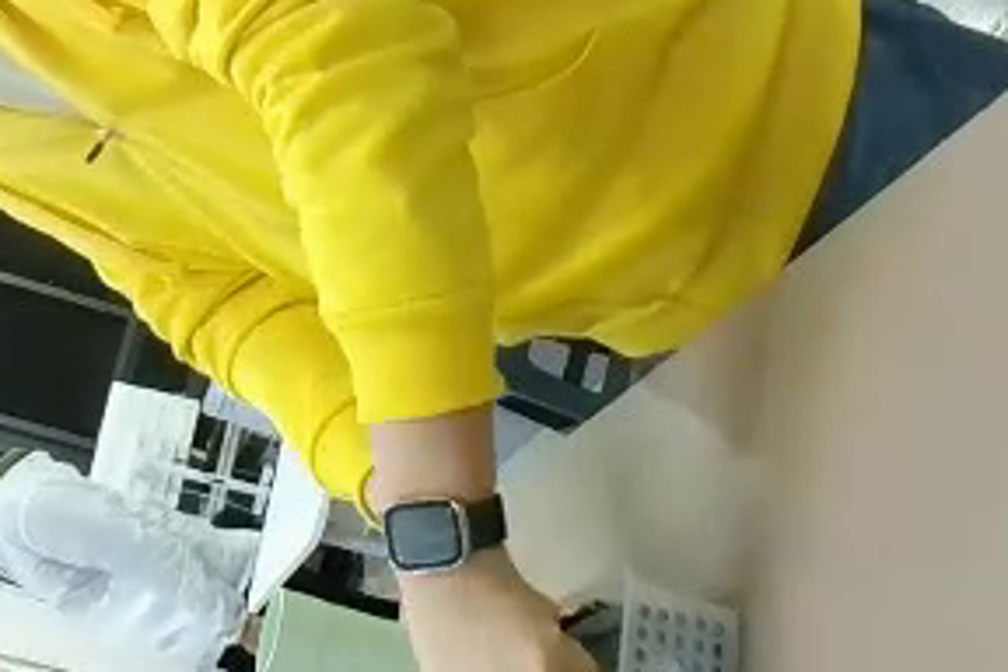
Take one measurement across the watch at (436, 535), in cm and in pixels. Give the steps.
Physical span ≈ 6.0 cm
Endpoints: (387, 538), (506, 533)
Span in pixels = √((506 - 387)² + (538 - 533)²) = 119 px
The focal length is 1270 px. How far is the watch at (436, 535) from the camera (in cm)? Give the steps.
Distance from the camera = focal length × physical span / span in pixels = 1270 × 6.0 / 119 = 64.0 cm
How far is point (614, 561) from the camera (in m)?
0.846
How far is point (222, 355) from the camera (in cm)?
89.4
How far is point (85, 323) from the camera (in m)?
5.607
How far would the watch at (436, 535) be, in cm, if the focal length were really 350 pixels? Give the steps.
Distance from the camera = focal length × physical span / span in pixels = 350 × 6.0 / 119 = 17.6 cm
